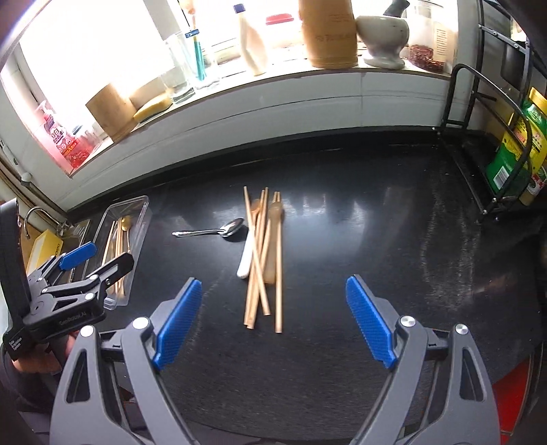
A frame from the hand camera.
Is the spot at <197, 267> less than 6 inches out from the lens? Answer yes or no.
no

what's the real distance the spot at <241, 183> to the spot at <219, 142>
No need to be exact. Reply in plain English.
The direct distance between the spot at <241, 183> and the spot at <219, 142> works out to 4 inches.

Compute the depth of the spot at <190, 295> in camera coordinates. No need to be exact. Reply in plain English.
From where the picture was taken, the spot at <190, 295> is about 4 inches away.

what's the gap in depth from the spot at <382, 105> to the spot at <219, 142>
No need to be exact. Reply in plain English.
The spot at <219, 142> sits deeper in the scene than the spot at <382, 105>, by 4 inches.

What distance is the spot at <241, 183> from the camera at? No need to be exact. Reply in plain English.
The distance from the camera to the spot at <241, 183> is 17 inches.

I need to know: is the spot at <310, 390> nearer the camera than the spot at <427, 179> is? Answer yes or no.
yes

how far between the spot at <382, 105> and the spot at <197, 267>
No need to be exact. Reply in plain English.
The distance separating the spot at <382, 105> and the spot at <197, 267> is roughly 18 inches.

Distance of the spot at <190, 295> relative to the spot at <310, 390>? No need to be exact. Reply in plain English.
As the crow flies, the spot at <310, 390> to the spot at <190, 295> is 9 inches.

